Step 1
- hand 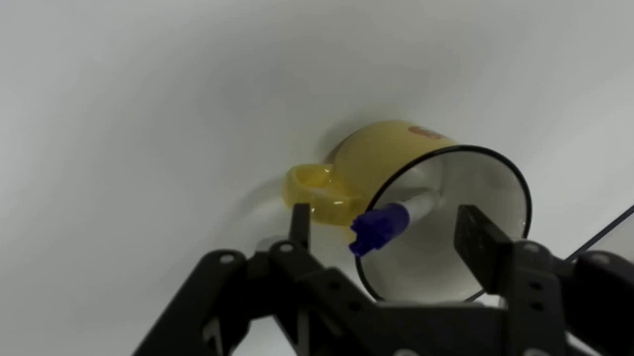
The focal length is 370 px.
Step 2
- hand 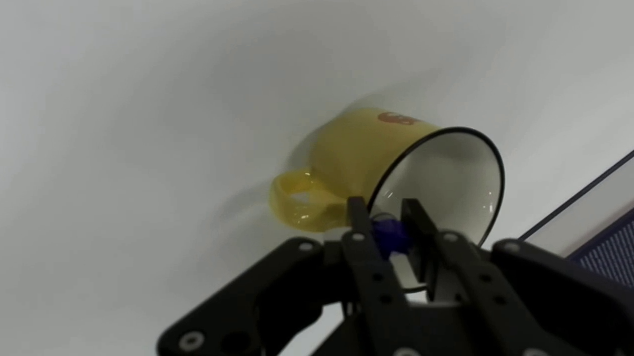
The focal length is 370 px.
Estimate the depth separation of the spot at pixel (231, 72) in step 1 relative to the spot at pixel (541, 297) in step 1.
Roughly 12.7 cm farther from the camera.
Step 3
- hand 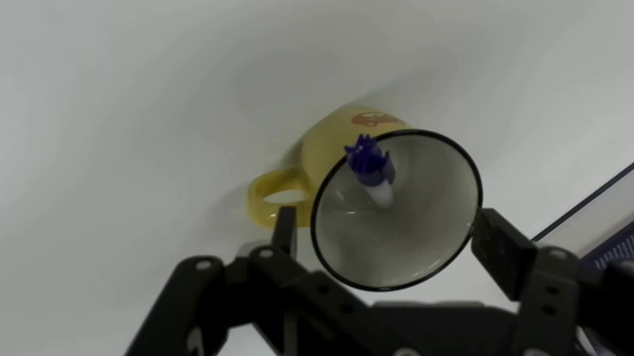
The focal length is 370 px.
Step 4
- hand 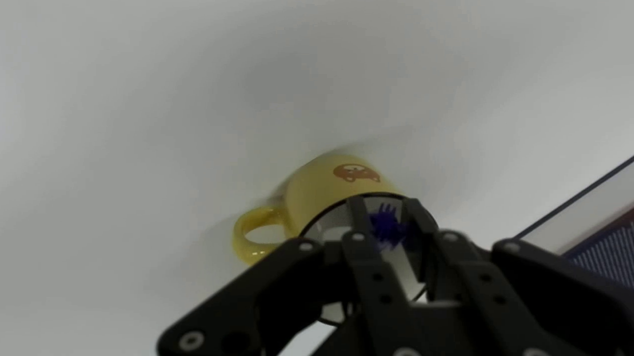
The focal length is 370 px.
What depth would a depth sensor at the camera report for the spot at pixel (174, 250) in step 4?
Maybe 28.5 cm.
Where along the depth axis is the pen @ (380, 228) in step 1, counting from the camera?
15.2 cm.
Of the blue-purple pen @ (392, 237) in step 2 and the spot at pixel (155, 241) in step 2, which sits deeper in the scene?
The spot at pixel (155, 241) in step 2 is deeper.
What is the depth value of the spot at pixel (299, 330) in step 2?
That's 11.5 cm.
